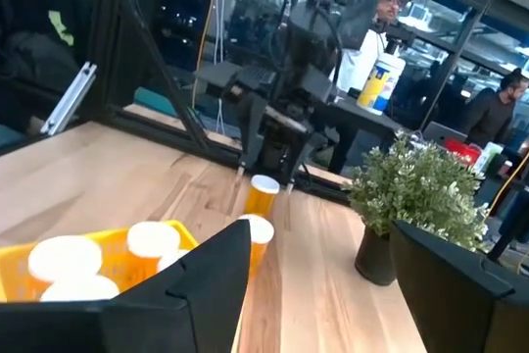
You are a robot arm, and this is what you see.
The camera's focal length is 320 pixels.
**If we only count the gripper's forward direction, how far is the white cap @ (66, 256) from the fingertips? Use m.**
Estimated 0.106 m.

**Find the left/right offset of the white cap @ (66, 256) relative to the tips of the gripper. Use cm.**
I'd say 18.4 cm to the left.

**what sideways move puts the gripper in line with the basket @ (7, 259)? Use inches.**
8.8 in to the left, roughly.

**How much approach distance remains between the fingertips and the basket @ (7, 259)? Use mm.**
Looks like 101 mm.

